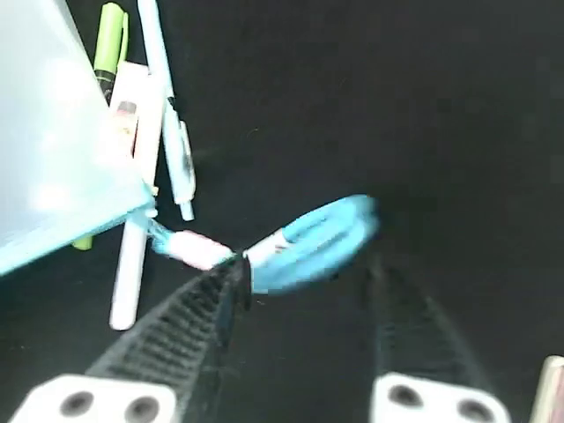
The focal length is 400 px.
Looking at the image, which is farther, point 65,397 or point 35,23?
point 35,23

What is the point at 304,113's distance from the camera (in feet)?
0.861

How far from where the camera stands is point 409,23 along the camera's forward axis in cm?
28.0

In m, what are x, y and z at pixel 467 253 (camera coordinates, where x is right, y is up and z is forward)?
(0.132, -0.033, 0.278)

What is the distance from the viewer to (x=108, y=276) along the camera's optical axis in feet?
0.764

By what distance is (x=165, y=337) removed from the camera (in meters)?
0.096

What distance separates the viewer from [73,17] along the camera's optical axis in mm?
236

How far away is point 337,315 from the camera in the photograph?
10.14 inches

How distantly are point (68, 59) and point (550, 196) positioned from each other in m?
0.336

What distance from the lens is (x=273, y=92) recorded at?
0.849ft

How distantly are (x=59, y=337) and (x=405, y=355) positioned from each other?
0.684ft

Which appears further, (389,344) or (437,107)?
(437,107)

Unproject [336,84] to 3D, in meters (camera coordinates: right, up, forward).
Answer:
(0.040, 0.082, 0.268)

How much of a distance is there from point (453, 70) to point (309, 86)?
107 millimetres

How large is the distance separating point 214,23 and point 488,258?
243mm

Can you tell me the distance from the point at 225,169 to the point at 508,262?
0.209m

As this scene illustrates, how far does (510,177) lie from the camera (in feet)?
0.946

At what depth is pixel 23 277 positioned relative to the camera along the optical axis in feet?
0.734

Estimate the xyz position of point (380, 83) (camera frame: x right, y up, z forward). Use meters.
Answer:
(0.071, 0.084, 0.273)

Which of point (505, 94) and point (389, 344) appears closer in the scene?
point (389, 344)
